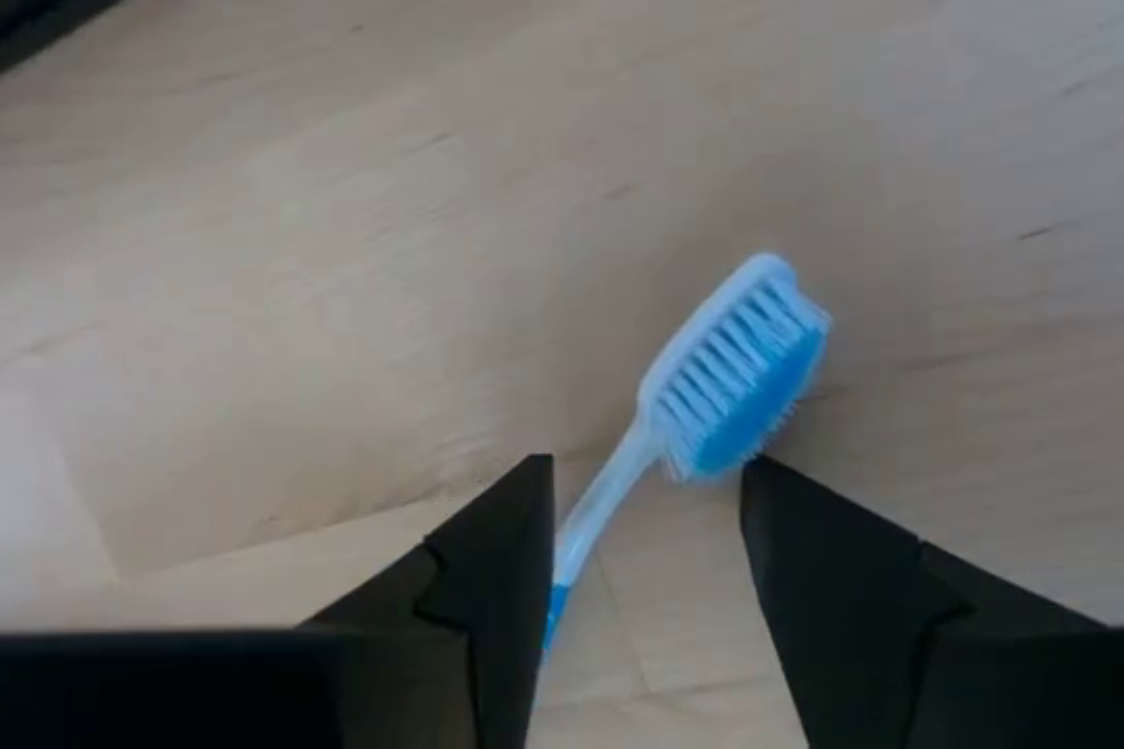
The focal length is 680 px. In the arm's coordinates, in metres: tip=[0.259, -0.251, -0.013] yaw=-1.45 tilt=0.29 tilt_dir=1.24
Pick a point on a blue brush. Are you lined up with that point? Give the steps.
Blue brush: at (725, 383)
Going straight down, the gripper lands at: (659, 483)
Error right in the image ≈ 0.010 m
Error up in the image ≈ 0.018 m
Image right, in the arm's axes = (cos(yaw), sin(yaw)) = (cos(-1.45), sin(-1.45)) = (0.121, -0.993)
Image up, in the arm's axes = (-sin(yaw), cos(yaw)) = (0.993, 0.121)
Move = error right * image right + error up * image up = 0.010 * (0.121, -0.993) + 0.018 * (0.993, 0.121) = (0.019, -0.008) m
Target = tip + move = (0.259, -0.251) + (0.019, -0.008) = (0.278, -0.259) m
Length of the move = sqrt(0.019^2 + (-0.008)^2) = 0.021 m
Lined up (within 0.02 m)? 0.021 >= 0.02, so no
